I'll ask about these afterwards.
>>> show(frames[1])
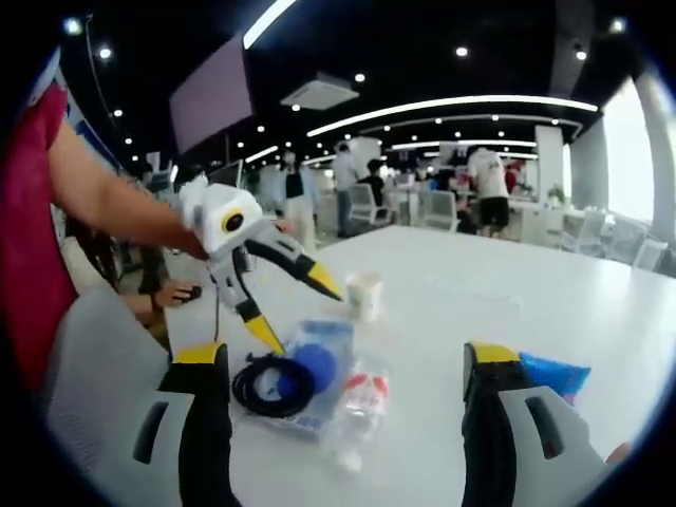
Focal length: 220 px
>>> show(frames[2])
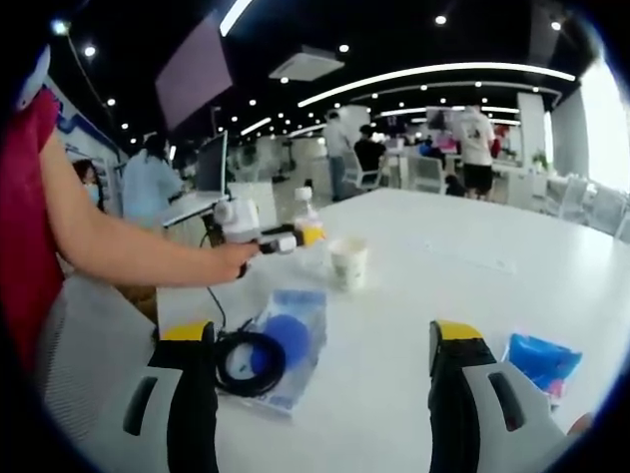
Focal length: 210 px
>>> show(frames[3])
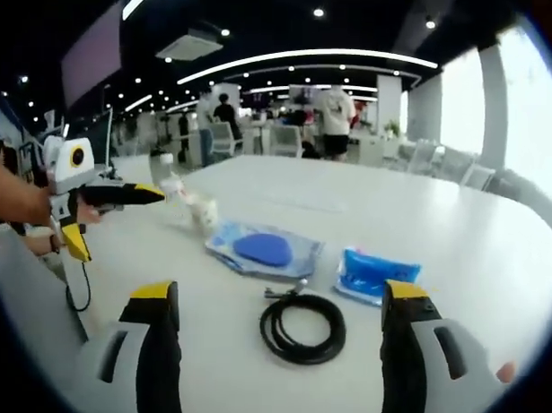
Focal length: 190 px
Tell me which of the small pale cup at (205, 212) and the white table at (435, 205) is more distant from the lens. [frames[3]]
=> Between the small pale cup at (205, 212) and the white table at (435, 205), the object deeper in the scene is the white table.
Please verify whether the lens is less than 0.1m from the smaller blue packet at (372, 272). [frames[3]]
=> No.
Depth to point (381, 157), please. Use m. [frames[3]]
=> Point (381, 157) has a depth from the camera of 2.64m.
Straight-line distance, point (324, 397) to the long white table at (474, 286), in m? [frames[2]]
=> The estimated distance from the long white table at (474, 286) to point (324, 397) is 0.32m.
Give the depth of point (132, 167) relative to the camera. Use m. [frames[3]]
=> From where the picture was taken, point (132, 167) is about 1.56m away.
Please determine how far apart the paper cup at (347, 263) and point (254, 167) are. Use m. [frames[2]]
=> distance from the paper cup at (347, 263) to point (254, 167) is roughly 5.14m
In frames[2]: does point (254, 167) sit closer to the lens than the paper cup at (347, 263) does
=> No.
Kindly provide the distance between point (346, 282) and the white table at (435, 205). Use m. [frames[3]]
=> distance from point (346, 282) to the white table at (435, 205) is roughly 0.53m
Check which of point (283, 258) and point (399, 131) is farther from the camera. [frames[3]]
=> Of point (283, 258) and point (399, 131), the camera is farther from point (399, 131).
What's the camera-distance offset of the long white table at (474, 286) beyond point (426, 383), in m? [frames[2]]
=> Seen from the camera, the long white table at (474, 286) lies further off than point (426, 383) by about 0.13m.
